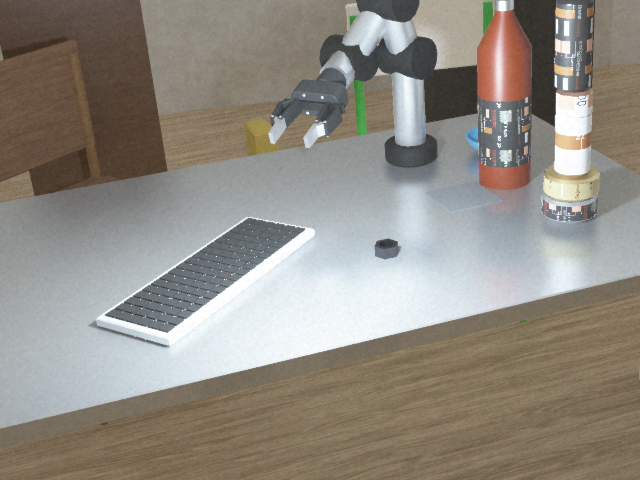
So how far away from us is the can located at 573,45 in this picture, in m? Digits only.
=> 1.40
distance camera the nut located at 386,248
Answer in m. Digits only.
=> 1.45
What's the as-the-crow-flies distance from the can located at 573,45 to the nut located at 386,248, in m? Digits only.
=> 0.40
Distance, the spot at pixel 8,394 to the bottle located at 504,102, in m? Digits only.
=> 0.88
